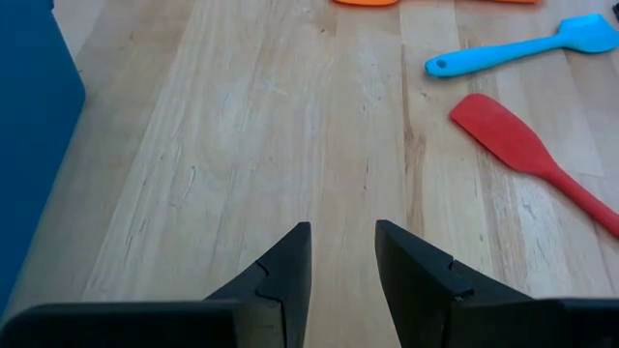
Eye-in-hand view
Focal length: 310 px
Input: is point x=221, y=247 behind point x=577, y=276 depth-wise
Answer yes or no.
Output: No
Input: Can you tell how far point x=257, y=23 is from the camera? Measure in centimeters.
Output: 20.4
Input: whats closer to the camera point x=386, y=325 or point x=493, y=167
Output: point x=386, y=325
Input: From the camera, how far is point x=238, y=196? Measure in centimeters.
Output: 15.4
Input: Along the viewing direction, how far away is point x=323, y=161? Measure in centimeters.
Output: 17.1
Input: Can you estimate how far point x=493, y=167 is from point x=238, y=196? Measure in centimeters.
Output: 15.3
